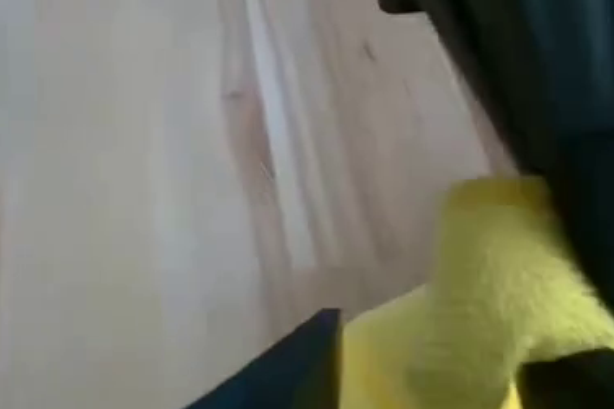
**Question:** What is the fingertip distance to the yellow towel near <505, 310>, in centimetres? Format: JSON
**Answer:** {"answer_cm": 2.7}

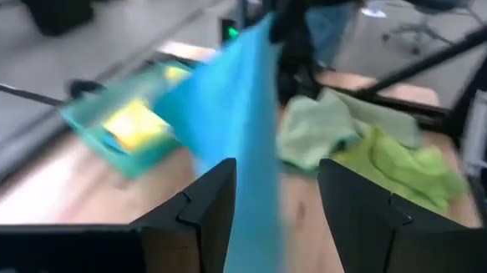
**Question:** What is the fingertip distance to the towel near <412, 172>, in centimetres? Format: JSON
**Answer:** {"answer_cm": 40.5}

